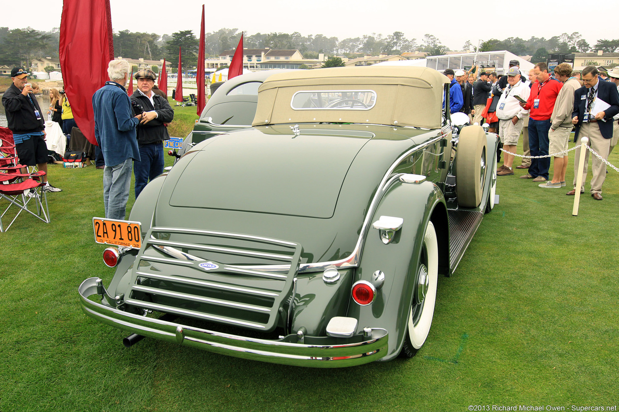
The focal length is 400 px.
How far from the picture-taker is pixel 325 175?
98.8 inches

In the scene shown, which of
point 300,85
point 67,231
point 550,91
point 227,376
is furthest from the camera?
point 550,91

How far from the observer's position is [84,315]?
10.5 ft

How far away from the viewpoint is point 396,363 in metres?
2.59

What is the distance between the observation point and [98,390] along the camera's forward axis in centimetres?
235

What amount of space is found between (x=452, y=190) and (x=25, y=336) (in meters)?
4.11

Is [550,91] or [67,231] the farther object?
[550,91]

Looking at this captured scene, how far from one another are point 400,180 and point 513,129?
688 cm

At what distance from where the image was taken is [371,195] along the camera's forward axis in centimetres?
245

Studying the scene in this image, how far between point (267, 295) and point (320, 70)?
271 cm

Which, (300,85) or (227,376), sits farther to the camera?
(300,85)

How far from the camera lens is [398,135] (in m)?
3.14

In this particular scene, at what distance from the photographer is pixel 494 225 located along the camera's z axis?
5449 mm

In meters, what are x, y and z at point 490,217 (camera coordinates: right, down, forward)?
(2.65, 0.17, 5.82)

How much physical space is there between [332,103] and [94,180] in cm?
645

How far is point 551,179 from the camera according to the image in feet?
26.8

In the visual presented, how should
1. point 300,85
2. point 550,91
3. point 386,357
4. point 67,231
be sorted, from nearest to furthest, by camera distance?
point 386,357 → point 300,85 → point 67,231 → point 550,91

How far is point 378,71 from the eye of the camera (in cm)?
366

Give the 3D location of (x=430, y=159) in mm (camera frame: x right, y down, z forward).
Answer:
(1072, -410, 3529)

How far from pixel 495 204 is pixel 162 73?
50.4 feet

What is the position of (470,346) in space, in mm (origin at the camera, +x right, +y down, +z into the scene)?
(1120, 974, 2756)

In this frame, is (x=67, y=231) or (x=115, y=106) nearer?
(x=115, y=106)

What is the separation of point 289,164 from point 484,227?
12.3 feet
